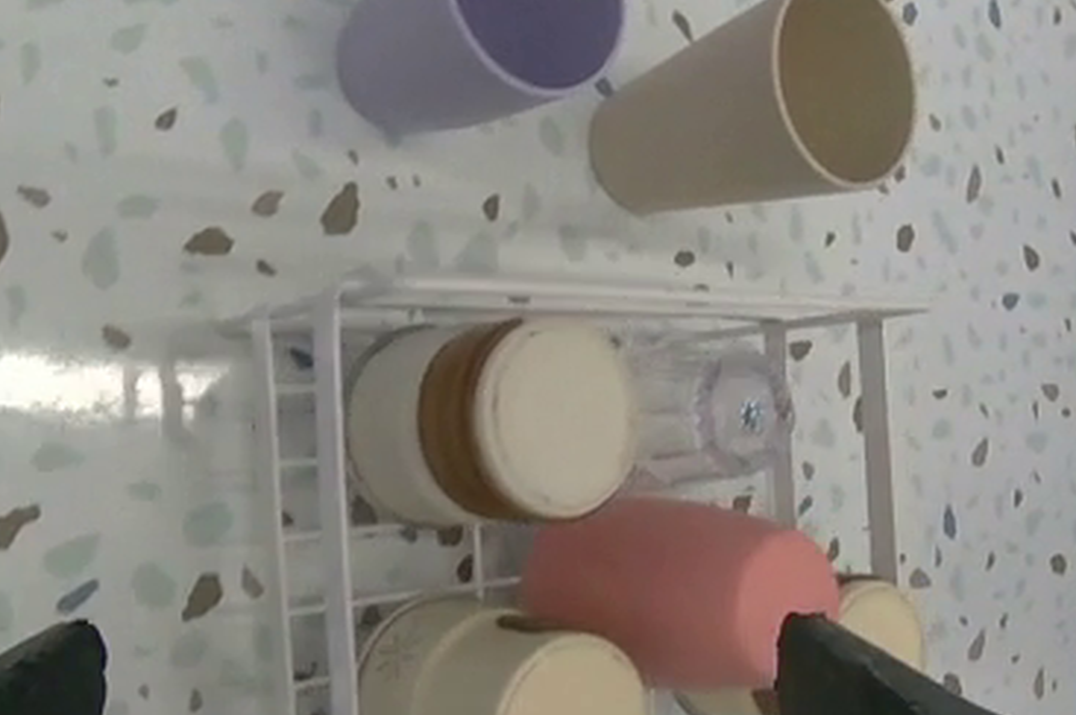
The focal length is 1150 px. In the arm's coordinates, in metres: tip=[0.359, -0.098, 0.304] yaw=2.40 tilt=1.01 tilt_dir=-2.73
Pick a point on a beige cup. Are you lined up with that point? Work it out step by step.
Beige cup: pixel (822, 115)
Where the gripper would land if lowered straight down: (8, 548)
Gap right in the image ≈ 0.310 m
Gap up in the image ≈ 0.185 m
Image right, in the arm's axes = (cos(yaw), sin(yaw)) = (cos(2.40), sin(2.40)) = (-0.737, 0.675)
Image up, in the arm's axes = (-sin(yaw), cos(yaw)) = (-0.675, -0.737)
Move = gap right * image right + gap up * image up = 0.310 * (-0.737, 0.675) + 0.185 * (-0.675, -0.737) = (-0.353, 0.073) m
Goal = tip + move = (0.359, -0.098) + (-0.353, 0.073) = (0.006, -0.025) m
Distance to move = sqrt((-0.353)^2 + 0.073^2) = 0.360 m
Lined up (within 0.02 m)? 0.360 >= 0.02, so no
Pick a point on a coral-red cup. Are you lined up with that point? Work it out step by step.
Coral-red cup: pixel (693, 584)
Where the gripper would land if lowered straight down: (8, 548)
Gap right in the image ≈ 0.191 m
Gap up in the image ≈ -0.011 m
Image right, in the arm's axes = (cos(yaw), sin(yaw)) = (cos(2.40), sin(2.40)) = (-0.737, 0.675)
Image up, in the arm's axes = (-sin(yaw), cos(yaw)) = (-0.675, -0.737)
Move = gap right * image right + gap up * image up = 0.191 * (-0.737, 0.675) + (-0.011) * (-0.675, -0.737) = (-0.133, 0.137) m
Goal = tip + move = (0.359, -0.098) + (-0.133, 0.137) = (0.226, 0.039) m
Distance to move = sqrt((-0.133)^2 + 0.137^2) = 0.191 m
Lined up (within 0.02 m)? 0.191 >= 0.02, so no
